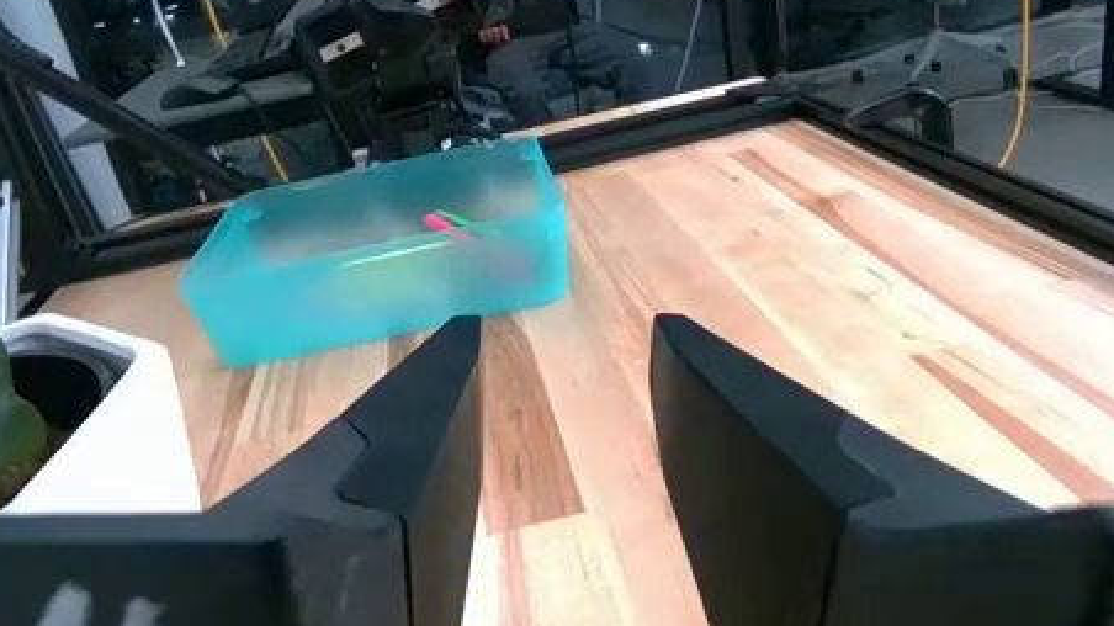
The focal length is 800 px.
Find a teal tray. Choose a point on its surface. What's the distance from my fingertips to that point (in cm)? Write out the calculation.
Where the fingertips would meet: pixel (580, 345), depth ~ 10.9 cm
Teal tray: pixel (324, 269), depth ~ 50.3 cm
Ahead = object depth - fingertip depth = 50.3 - 10.9 = 39.4 cm
Right of the fingertips ~ -12.3 cm
Down from the fingertips ~ 1.9 cm
Distance = sqrt(ahead**2 + right**2 + down**2) = sqrt(39.4**2 + (-12.3)**2 + 1.9**2) = 41.3 cm
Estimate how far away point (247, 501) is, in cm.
5.9
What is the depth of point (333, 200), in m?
0.680
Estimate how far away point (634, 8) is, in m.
3.481
